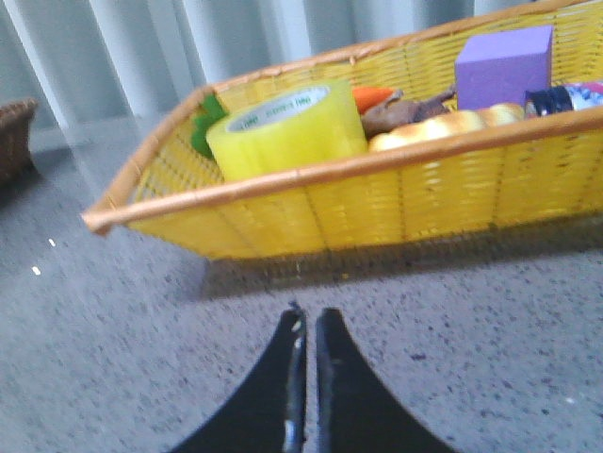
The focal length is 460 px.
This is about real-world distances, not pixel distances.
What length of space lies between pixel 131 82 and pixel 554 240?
63.0cm

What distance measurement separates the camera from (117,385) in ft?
0.711

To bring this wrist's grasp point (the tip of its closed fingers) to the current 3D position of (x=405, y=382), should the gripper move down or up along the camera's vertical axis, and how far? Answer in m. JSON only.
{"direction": "down", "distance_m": 0.034}

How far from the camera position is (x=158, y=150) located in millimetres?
329

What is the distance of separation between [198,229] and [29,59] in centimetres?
67.6

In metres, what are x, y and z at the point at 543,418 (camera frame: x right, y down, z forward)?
(0.081, 0.069, 0.159)

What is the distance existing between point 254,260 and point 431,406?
0.144 metres

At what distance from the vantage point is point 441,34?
43.6 centimetres

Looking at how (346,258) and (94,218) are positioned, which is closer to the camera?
(94,218)

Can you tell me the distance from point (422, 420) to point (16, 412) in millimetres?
183

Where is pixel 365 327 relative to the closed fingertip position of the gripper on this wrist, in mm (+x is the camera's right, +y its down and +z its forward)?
(27, 20, 98)

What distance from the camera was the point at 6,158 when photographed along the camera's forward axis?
50.7 centimetres

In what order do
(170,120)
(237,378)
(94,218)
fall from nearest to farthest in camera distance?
(237,378) → (94,218) → (170,120)

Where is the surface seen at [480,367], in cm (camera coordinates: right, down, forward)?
(6.9, 5.9, 18.2)

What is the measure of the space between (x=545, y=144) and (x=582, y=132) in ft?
0.046

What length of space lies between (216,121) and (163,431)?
279mm

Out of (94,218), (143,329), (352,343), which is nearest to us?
(352,343)

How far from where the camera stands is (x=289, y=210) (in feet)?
0.755

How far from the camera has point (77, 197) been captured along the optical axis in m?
0.449

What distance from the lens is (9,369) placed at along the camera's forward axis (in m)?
0.244

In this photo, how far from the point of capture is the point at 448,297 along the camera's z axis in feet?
0.723

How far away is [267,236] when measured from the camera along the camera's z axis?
0.252 m

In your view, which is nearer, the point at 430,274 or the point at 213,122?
the point at 430,274

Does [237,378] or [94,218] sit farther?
[94,218]

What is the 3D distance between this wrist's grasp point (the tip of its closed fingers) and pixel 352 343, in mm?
26

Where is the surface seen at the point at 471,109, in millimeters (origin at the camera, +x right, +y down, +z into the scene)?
(127, -82, 355)

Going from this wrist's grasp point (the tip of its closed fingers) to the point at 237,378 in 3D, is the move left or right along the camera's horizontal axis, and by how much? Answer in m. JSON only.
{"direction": "left", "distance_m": 0.030}
